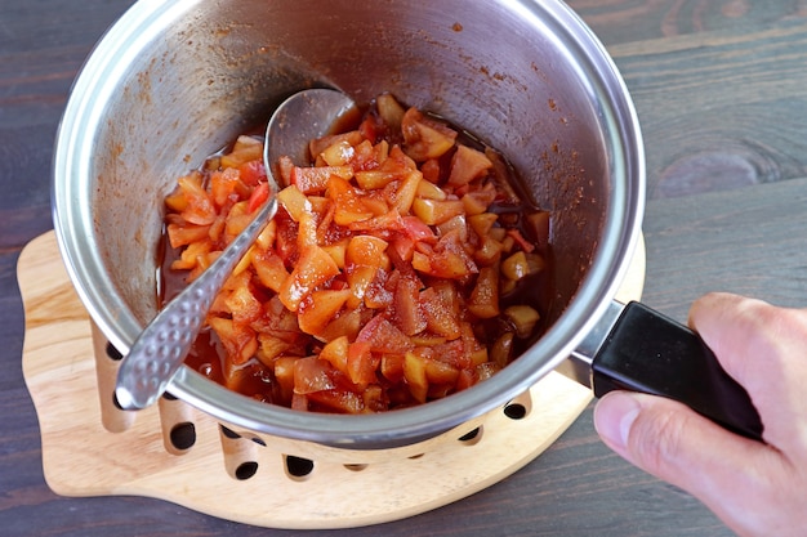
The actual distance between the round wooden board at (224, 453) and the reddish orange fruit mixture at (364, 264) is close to 9.2 cm.
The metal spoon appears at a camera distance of 36.7 cm.
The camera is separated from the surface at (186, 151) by 46.8 cm.
